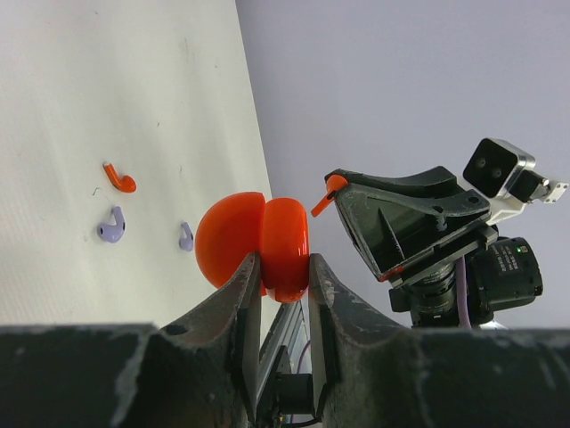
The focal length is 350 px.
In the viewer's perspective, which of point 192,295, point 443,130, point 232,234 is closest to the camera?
point 232,234

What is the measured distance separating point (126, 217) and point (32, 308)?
0.106 metres

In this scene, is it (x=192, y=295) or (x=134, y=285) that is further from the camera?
(x=192, y=295)

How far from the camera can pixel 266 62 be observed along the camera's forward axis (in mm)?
766

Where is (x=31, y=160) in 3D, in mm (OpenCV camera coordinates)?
(-163, -33, 216)

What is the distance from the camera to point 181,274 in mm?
367

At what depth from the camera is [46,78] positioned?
0.773ft

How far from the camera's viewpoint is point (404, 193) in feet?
0.890

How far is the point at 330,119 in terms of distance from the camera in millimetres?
767

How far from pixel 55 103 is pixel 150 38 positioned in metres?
0.169

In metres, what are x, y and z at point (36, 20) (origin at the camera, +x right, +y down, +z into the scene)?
(-0.173, -0.131, 0.234)

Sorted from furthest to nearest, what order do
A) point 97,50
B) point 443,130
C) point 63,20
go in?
point 443,130 > point 97,50 > point 63,20

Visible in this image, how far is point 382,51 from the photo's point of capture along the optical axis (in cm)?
71.7

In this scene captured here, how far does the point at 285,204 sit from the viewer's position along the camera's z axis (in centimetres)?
14.1

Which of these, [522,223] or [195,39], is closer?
[195,39]

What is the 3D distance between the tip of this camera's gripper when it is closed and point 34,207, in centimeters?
17.2

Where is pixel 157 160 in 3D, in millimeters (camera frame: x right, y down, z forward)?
(-136, -53, 352)

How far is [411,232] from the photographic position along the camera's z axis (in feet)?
0.873

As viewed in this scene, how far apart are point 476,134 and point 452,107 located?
0.075 metres

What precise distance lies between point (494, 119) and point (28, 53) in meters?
0.766

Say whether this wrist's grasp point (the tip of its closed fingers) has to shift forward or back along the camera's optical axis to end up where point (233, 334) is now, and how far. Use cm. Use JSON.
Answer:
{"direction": "back", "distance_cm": 8.1}

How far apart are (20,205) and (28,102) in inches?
2.67

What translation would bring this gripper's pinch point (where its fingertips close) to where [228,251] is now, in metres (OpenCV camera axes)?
(-0.025, -0.003, 0.001)

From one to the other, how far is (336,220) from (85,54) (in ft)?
2.041

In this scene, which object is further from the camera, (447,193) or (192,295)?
(192,295)

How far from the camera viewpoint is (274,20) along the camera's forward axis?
0.744 metres

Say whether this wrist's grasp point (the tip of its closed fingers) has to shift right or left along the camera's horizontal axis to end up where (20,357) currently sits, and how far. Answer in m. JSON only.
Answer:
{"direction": "left", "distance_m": 0.023}
